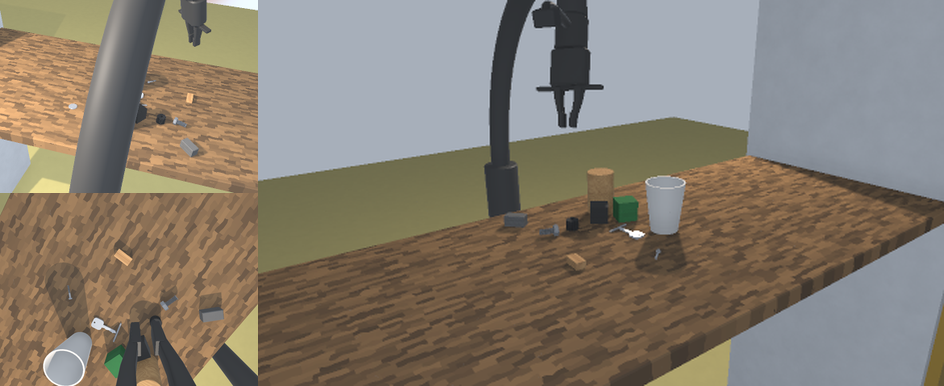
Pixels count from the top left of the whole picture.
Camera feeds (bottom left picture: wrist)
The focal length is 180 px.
Input: depth from camera for the cube at (115, 360)
A: 19.4 cm
B: 10.3 cm
C: 68.3 cm
D: 36.4 cm
Output: D: 36.4 cm
Input: Can you tell how far pixel (182, 344) is from the camera?
A: 10.0 cm
B: 39.4 cm
C: 78.3 cm
D: 19.8 cm
Output: B: 39.4 cm
Input: The cup at (67, 362) is less than 20 cm from camera, true?
A: No
B: Yes
Output: A: No
Input: What distance separates pixel (138, 255) from the camera?
A: 36.1 cm
B: 19.9 cm
Output: A: 36.1 cm
